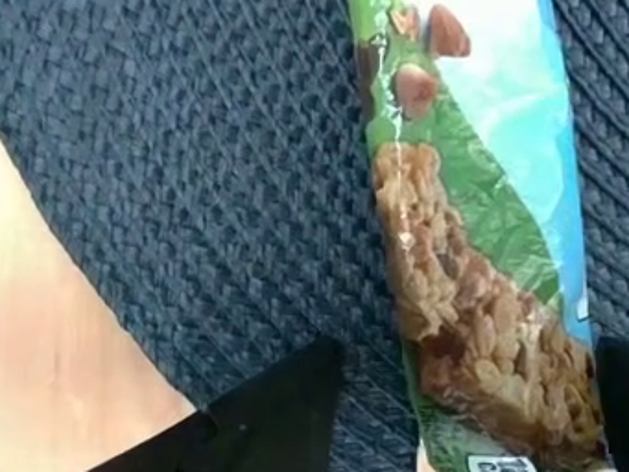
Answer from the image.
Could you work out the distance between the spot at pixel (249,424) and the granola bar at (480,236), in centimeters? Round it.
Straight line: 4 cm.
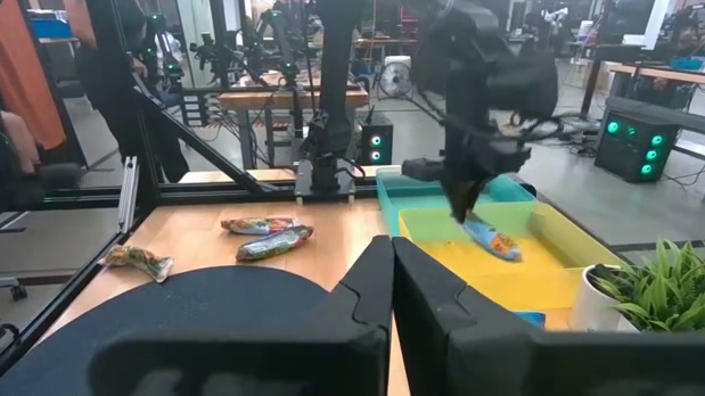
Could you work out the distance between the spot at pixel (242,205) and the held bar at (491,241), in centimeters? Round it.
Straight line: 48 cm.
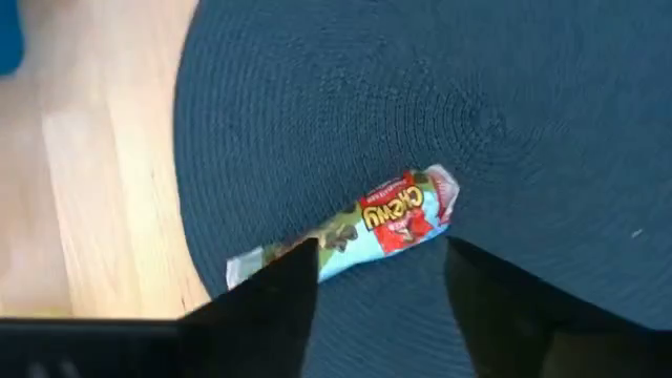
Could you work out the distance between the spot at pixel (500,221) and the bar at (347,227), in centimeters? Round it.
Straight line: 9 cm.
